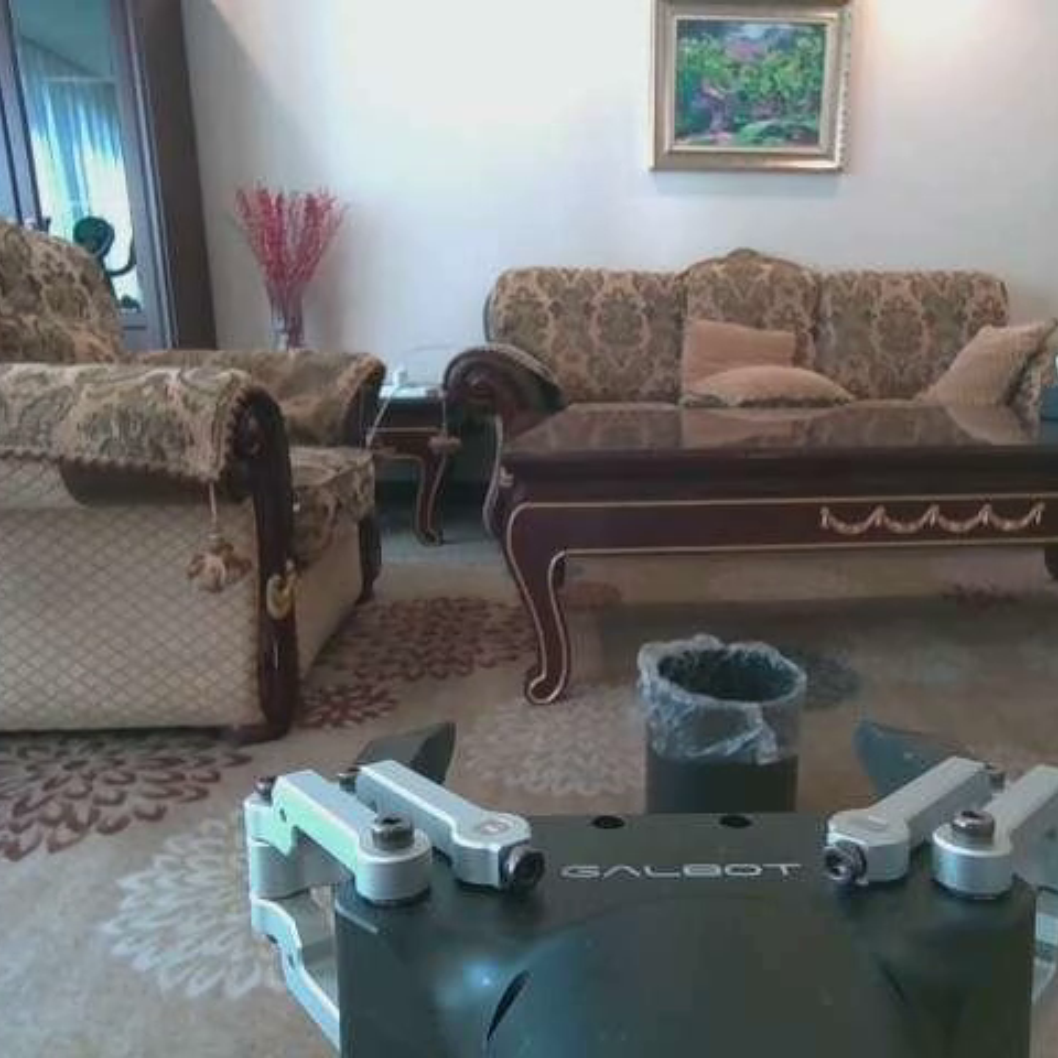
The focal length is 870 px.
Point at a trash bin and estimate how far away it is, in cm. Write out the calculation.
Pixel: (724, 706)
Opposite edges: (646, 724), (799, 724)
Apparent span = 799 - 646 = 153 px
Actual span ≈ 20.2 cm
Depth = focal length * actual span / apparent span = 870 * 20.2 / 153 = 114.9 cm
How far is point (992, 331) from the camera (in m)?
3.24
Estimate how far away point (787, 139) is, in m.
3.57
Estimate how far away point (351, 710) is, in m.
1.73
